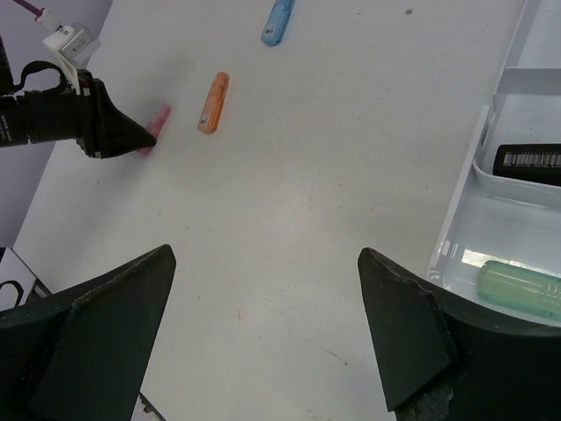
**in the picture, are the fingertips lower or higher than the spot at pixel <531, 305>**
In the picture, the fingertips appear higher than the spot at pixel <531, 305>.

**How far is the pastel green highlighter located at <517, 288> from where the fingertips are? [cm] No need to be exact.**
Distance is 17 centimeters.

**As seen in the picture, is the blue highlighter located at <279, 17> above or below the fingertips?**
In the picture, the blue highlighter located at <279, 17> is above the fingertips.

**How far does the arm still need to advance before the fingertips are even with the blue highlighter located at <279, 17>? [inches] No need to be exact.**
Approx. 14 inches.

